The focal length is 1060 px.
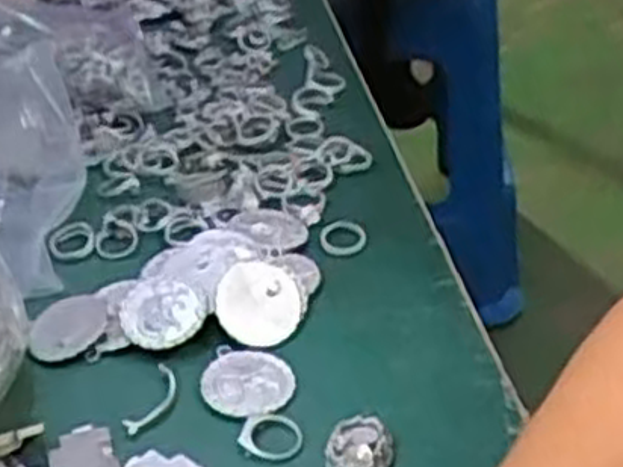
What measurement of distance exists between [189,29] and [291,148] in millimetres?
134

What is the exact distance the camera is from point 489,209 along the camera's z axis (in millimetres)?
1312

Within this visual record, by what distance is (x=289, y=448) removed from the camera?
1.313 ft

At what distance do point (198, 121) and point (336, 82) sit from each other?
8.0cm

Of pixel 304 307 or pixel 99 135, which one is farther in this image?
pixel 99 135

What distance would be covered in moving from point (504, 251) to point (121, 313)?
95.9 centimetres

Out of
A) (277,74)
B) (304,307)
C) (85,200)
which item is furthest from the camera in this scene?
(277,74)

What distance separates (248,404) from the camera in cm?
41.7

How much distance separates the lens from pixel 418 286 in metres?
0.47

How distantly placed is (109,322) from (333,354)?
0.316 feet

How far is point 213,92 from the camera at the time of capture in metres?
0.59

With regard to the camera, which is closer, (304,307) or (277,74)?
(304,307)

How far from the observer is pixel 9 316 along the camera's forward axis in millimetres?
436

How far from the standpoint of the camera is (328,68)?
0.60 m

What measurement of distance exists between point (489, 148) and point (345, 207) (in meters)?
0.79

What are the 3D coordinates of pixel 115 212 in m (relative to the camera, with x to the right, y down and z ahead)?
(-0.095, -0.010, 0.513)

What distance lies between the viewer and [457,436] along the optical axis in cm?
40.3

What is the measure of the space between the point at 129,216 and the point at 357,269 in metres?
0.12

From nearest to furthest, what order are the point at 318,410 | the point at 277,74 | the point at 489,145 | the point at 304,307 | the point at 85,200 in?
1. the point at 318,410
2. the point at 304,307
3. the point at 85,200
4. the point at 277,74
5. the point at 489,145

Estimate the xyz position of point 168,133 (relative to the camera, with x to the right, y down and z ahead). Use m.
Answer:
(-0.075, -0.052, 0.553)

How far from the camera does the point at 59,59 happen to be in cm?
56.5

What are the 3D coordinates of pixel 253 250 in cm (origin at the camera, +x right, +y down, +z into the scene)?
(-2.6, 0.7, 47.2)

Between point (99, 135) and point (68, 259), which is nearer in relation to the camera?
point (68, 259)
